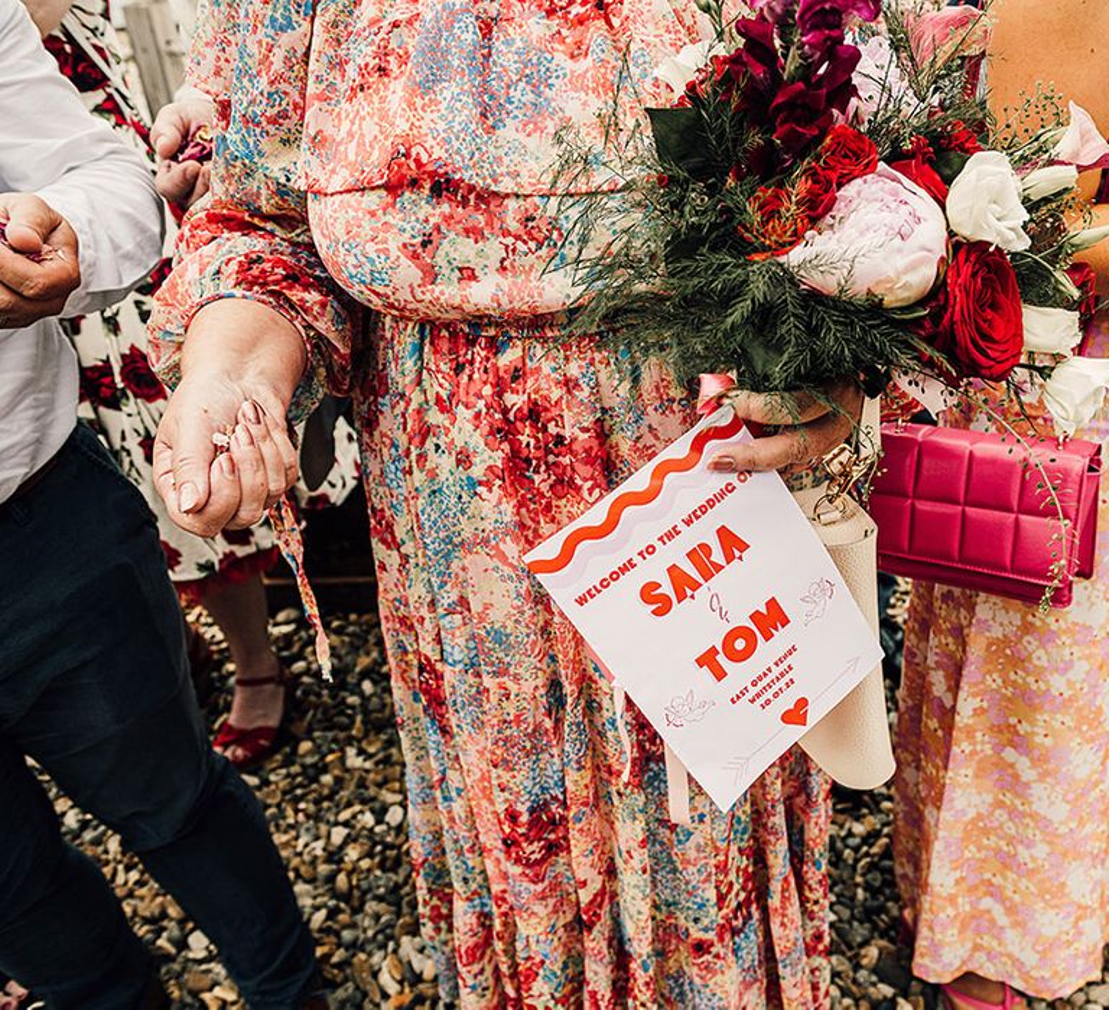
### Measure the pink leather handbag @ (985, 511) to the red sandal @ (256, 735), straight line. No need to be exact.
1034 mm

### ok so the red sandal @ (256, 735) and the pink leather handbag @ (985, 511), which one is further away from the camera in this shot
the red sandal

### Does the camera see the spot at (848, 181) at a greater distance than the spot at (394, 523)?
no

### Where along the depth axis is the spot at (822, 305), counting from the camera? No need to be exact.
824 mm

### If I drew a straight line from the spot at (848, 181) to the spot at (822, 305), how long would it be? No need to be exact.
68 mm

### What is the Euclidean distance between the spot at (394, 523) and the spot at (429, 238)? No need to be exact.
254 mm

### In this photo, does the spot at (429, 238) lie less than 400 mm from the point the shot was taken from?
no

